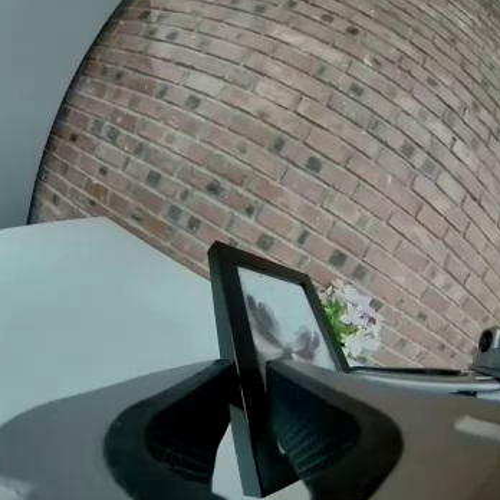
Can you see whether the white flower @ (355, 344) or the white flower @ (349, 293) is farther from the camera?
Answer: The white flower @ (349, 293)
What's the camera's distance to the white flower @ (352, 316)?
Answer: 17.4 in
